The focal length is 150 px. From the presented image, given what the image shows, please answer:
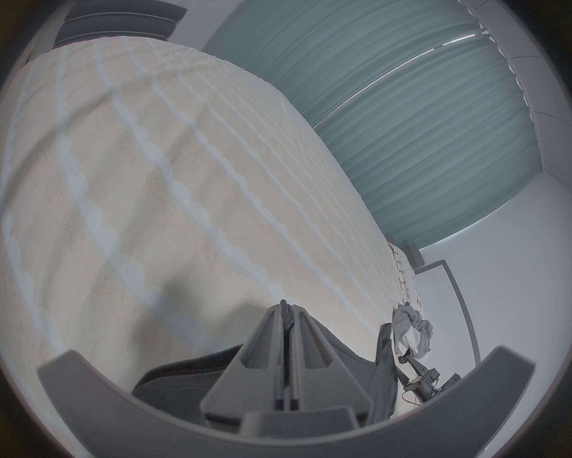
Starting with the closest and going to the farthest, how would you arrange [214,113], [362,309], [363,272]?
1. [214,113]
2. [362,309]
3. [363,272]

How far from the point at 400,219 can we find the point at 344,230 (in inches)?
57.36

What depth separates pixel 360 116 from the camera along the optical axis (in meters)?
1.03

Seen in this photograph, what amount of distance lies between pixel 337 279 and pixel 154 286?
0.899 ft

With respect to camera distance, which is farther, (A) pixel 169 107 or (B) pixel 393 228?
(B) pixel 393 228

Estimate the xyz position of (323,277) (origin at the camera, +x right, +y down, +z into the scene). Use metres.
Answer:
(0.060, 0.079, 0.239)

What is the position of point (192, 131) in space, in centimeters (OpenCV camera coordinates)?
(-12.2, -12.8, 16.2)

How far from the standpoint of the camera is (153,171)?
109 mm

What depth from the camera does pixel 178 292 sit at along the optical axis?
95 mm

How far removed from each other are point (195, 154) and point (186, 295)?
0.15m

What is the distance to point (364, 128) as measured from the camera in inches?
42.55

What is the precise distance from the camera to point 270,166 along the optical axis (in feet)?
0.89

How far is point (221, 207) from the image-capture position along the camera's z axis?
0.16m

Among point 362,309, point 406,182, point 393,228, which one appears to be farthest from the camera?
point 393,228

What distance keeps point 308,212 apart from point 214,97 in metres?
0.30

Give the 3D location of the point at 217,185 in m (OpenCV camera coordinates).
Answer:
(-0.078, -0.049, 0.163)

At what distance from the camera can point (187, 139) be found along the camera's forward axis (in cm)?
15.2

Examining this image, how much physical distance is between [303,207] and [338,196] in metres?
0.31

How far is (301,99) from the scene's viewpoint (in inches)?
43.11

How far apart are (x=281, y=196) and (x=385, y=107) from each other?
4.632 ft

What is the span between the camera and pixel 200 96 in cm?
20.4

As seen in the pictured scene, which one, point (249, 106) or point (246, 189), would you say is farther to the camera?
point (249, 106)
